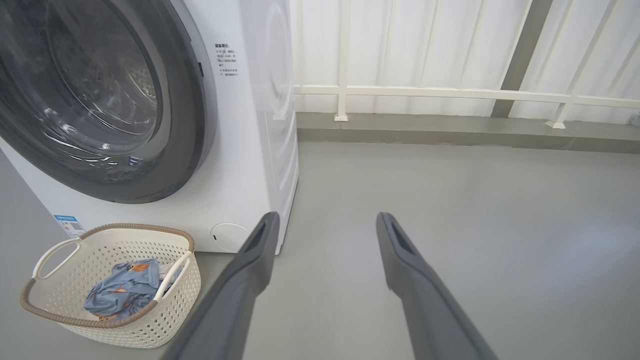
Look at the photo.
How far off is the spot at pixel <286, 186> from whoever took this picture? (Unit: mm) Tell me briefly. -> The distance between the lens and the spot at pixel <286, 186> is 688mm.
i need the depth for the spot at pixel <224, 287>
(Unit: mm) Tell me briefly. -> Measured from the camera, the spot at pixel <224, 287> is 65mm away.
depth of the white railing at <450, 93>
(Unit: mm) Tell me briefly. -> Relative to the camera, the white railing at <450, 93> sits at a depth of 1167mm.
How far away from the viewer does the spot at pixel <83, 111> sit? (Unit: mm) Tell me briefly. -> The spot at pixel <83, 111> sits 497mm from the camera.
